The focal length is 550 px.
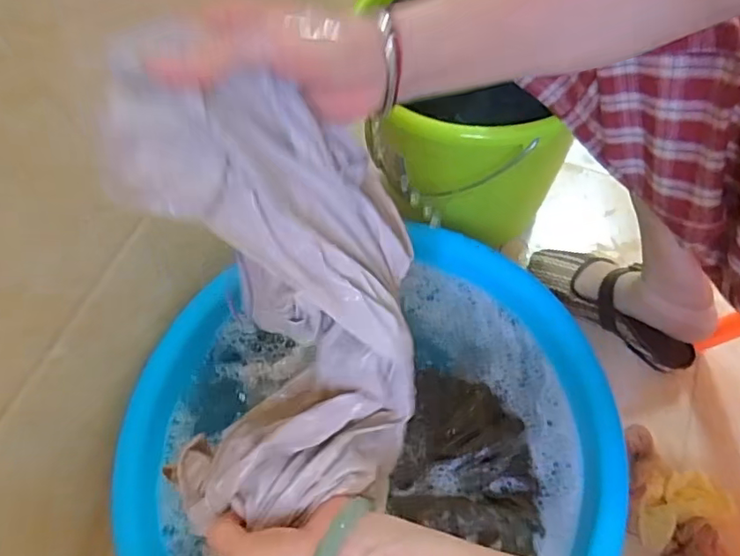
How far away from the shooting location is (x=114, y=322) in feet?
1.871

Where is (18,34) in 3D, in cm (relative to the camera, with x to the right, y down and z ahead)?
(-23.7, -16.4, 37.9)

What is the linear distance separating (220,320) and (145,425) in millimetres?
137

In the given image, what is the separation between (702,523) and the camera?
2.010 ft

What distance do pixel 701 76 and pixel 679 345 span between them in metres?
0.401

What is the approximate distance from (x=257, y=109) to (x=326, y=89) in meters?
0.039

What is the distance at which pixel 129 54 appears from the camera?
258mm

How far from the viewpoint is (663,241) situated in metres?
0.634

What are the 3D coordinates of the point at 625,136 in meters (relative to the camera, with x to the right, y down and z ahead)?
(0.223, -0.124, 0.471)

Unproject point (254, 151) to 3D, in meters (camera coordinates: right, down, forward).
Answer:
(-0.060, -0.066, 0.289)

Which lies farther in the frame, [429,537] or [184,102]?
[429,537]

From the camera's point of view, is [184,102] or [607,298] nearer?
[184,102]

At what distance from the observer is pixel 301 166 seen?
31.0 cm

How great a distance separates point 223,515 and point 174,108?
0.264 metres

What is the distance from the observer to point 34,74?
0.401m

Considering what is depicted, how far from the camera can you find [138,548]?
0.554 meters

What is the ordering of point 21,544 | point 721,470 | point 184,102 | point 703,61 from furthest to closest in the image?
point 721,470 > point 21,544 > point 703,61 > point 184,102

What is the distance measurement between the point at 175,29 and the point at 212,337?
438mm

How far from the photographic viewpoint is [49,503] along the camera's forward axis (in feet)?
1.880

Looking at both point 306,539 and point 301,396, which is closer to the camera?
point 306,539

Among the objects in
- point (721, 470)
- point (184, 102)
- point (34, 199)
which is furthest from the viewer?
point (721, 470)

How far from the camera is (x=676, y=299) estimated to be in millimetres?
646

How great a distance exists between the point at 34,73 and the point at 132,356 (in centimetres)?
31.3
